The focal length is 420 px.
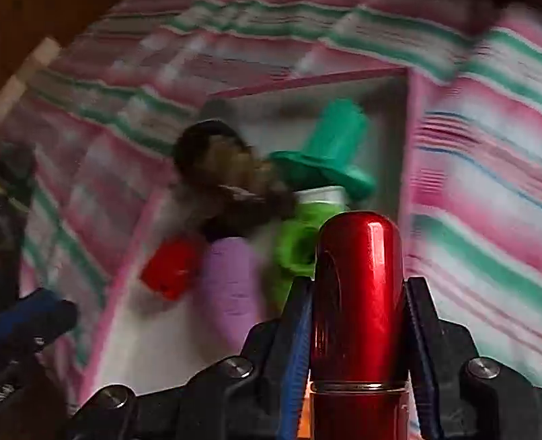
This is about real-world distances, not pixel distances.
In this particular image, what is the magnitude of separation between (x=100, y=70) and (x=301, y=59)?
0.412 meters

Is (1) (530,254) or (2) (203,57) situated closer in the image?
(1) (530,254)

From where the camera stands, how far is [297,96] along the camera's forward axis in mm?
319

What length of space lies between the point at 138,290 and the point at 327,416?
0.224 meters

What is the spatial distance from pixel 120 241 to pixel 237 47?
0.826ft

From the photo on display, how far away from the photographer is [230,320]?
224 millimetres

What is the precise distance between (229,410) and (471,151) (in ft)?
0.724

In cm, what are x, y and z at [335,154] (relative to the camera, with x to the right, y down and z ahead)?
(3.9, -4.0, 24.7)

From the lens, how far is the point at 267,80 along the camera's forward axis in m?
0.378

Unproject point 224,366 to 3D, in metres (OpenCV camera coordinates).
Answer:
(-0.011, 0.031, 0.084)

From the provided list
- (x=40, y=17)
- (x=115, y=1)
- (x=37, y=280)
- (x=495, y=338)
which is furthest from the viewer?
(x=115, y=1)

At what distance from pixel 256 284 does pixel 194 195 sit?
0.123 meters

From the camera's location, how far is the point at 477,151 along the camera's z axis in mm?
231

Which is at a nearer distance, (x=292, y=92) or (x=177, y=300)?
(x=177, y=300)

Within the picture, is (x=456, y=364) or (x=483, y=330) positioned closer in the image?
(x=456, y=364)

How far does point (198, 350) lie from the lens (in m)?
0.256

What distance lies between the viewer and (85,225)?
39.0cm

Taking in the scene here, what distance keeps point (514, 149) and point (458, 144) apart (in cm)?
3.8

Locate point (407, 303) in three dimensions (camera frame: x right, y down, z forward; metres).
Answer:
(0.036, 0.023, 0.105)

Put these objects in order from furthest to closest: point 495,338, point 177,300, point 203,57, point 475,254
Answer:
point 203,57 → point 177,300 → point 475,254 → point 495,338

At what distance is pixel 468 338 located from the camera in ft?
0.284

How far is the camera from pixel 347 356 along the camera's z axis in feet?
0.326

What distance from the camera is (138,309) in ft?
0.950
